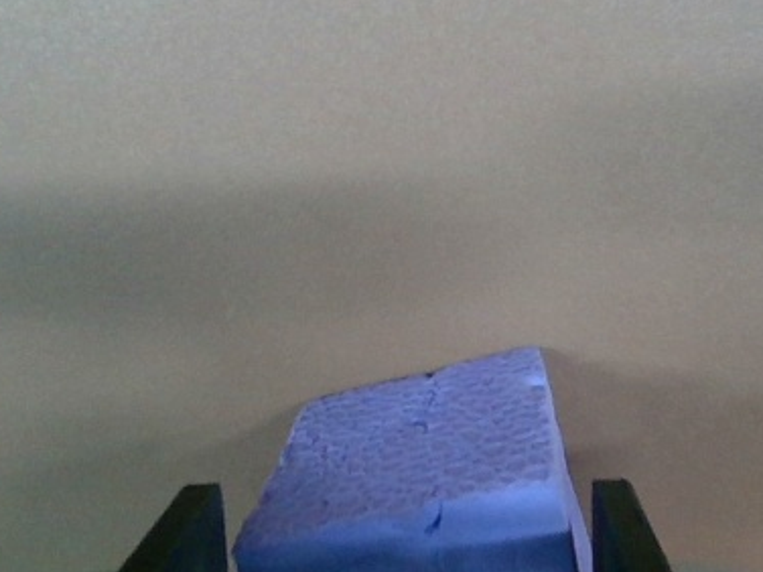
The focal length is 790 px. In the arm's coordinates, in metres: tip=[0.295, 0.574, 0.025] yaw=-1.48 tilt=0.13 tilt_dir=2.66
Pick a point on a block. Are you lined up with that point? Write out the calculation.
Block: pixel (412, 550)
Going straight down, the gripper lands at: (409, 504)
Gap right in the picture ~ 0.005 m
Gap up in the picture ~ 0.009 m (measured parallel to the ground, though from here the point appears below the landing spot)
Picture right, in the arm's axes = (cos(yaw), sin(yaw)) = (cos(-1.48), sin(-1.48)) = (0.091, -0.996)
Picture up, in the arm's axes = (-sin(yaw), cos(yaw)) = (0.996, 0.091)
Move = gap right * picture right + gap up * picture up = 0.005 * (0.091, -0.996) + 0.009 * (0.996, 0.091) = (0.009, -0.004) m
Target = tip + move = (0.295, 0.574) + (0.009, -0.004) = (0.304, 0.570) m
Distance to move = sqrt(0.009**2 + (-0.004)**2) = 0.010 m
Lined up (within 0.02 m)? 0.010 < 0.02, so yes
